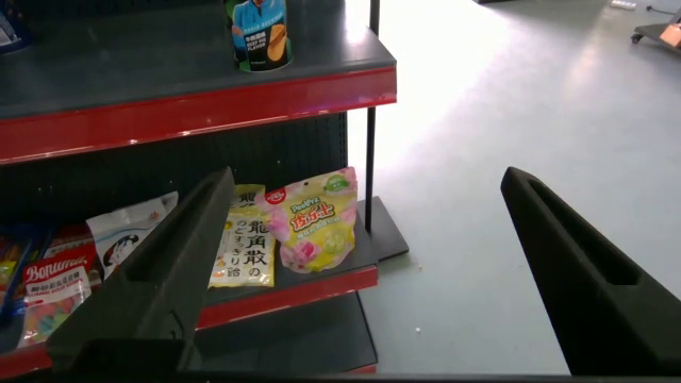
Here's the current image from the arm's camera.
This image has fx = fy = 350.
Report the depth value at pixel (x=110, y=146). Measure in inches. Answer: 13.9 inches
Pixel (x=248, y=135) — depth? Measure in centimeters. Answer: 79.1 centimeters
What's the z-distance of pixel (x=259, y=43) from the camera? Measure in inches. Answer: 14.2 inches
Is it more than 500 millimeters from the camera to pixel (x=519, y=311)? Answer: yes
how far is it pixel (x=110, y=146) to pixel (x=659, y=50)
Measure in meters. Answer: 3.904 meters
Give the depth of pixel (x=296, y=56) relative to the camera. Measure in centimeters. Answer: 40.9 centimeters
